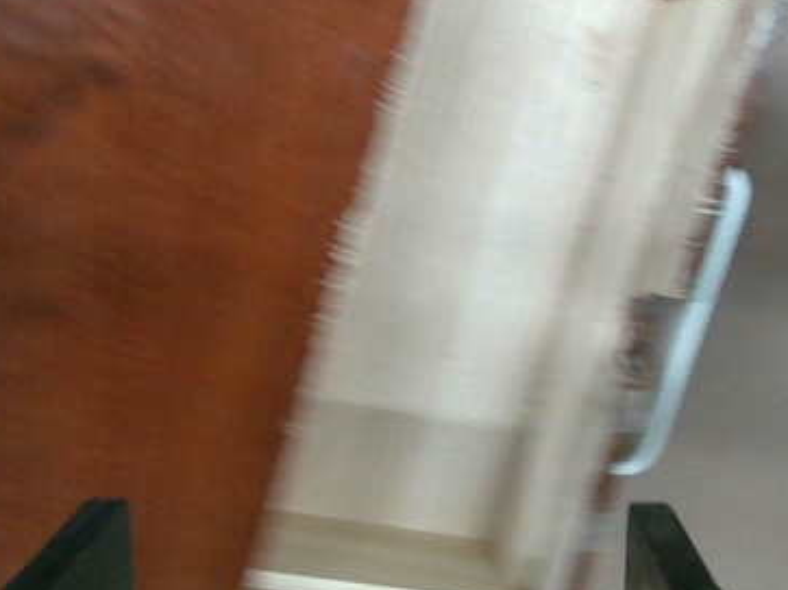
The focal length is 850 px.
I need to line up with the handle. How far sideways in millimetres? No need to be exact. Return JSON. Count right as positive. -> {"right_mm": 124}
Along the gripper's pointing direction, would the handle lie beyond a 90 mm advance? Return JSON. -> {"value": true}
